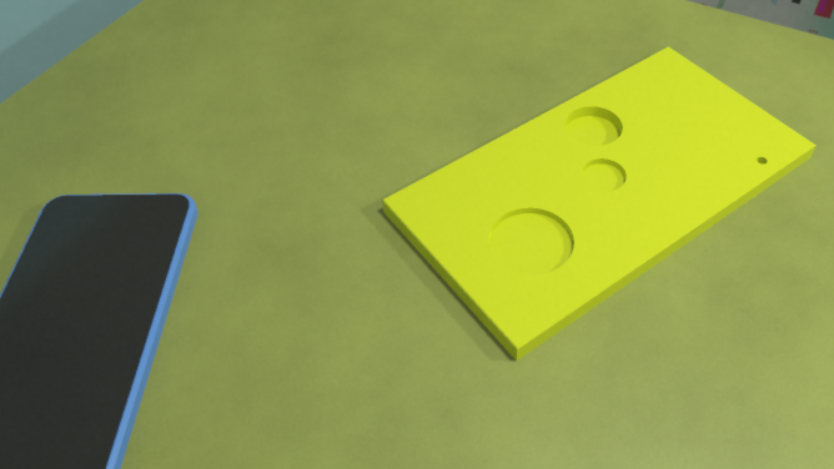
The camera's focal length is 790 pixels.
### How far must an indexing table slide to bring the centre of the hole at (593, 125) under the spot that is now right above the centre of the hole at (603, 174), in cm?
3.3 centimetres.

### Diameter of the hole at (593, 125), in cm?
2.8 centimetres.

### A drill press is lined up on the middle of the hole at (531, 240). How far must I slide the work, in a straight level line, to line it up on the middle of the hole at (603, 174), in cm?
5.2 centimetres.

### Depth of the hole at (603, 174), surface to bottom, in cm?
0.3 centimetres.

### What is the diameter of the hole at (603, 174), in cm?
2.1 centimetres.

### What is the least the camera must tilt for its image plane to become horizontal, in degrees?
39 degrees.

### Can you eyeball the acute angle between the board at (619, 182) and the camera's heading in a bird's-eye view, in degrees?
61 degrees.

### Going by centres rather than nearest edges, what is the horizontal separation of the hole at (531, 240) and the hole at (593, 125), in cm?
7.9 centimetres.

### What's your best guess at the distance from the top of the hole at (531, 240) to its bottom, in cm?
0.4 centimetres.

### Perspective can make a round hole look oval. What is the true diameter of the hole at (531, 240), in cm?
3.7 centimetres.

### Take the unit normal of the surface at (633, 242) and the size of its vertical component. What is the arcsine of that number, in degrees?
90 degrees.

